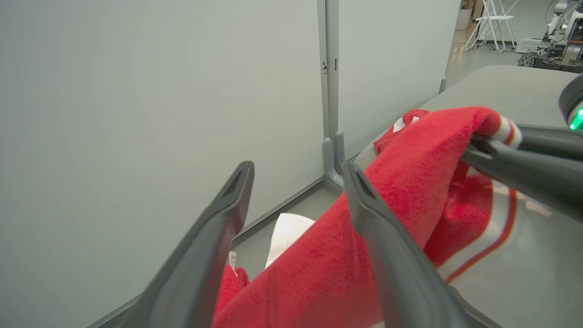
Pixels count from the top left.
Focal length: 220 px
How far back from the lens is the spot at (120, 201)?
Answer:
45.0 centimeters.
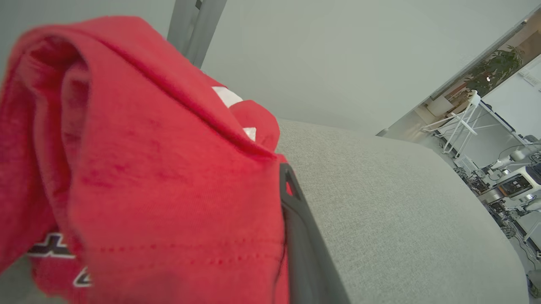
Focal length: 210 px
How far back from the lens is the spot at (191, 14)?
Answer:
37.7 centimeters.
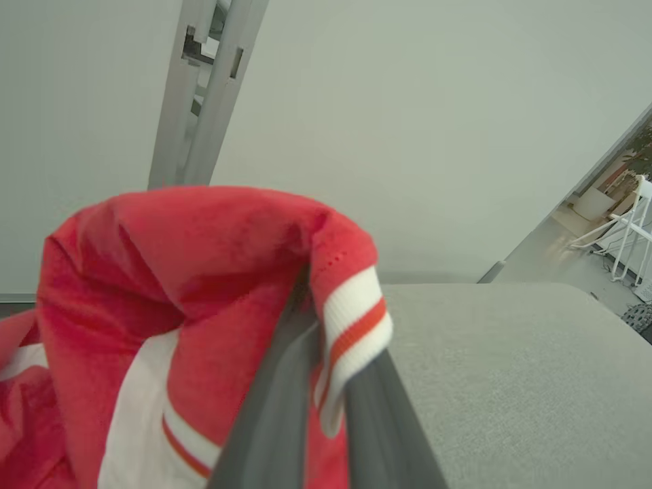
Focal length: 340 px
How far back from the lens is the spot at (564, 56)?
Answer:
59.7 centimeters.
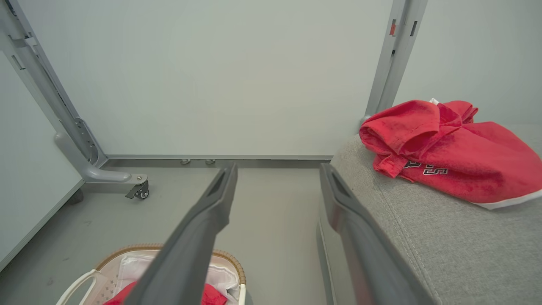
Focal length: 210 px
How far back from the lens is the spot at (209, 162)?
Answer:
85.3 centimeters.
